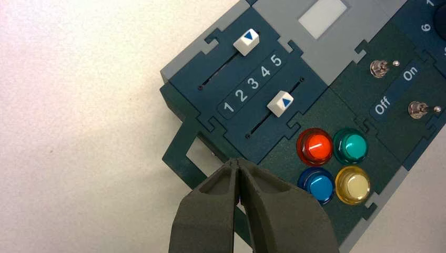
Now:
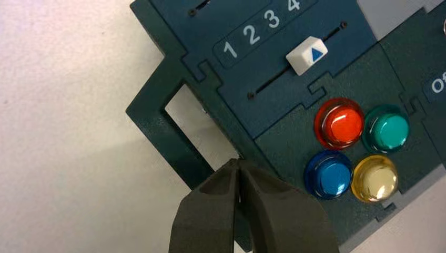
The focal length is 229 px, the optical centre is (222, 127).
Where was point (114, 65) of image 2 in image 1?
[137, 122]
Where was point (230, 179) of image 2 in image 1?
on the gripper
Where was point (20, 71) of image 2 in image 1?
[66, 127]
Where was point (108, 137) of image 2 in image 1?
[128, 180]
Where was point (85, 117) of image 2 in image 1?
[111, 163]
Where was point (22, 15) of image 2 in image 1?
[74, 88]
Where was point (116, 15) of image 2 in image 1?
[141, 85]
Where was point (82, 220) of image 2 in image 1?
out of view
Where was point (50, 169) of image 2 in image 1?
[78, 207]
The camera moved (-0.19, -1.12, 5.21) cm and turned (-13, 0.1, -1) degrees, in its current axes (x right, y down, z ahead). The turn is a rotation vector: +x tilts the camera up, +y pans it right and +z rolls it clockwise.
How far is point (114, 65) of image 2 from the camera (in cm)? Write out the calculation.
Match in image 1: (137, 122)
Lens distortion: small
Without the rotation = (137, 122) rotated by (13, -0.1, 1) degrees = (134, 67)
Parallax in x = 134 - 114 = 20 px
Pixels from centre = 134 - 222 = -88 px
Depth = (focal length × move right - pixels from centre × move ahead) / parallax = (229 × (-0.19) - (-88) × 5.21) / 20 = (-43.51 - (-458.48)) / 20 = 414.97 / 20 = 20.7 cm
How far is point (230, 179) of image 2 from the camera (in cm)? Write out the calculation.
Match in image 1: it moves with the camera, so can't triangulate
Depth by eye ≈ 10.4 cm
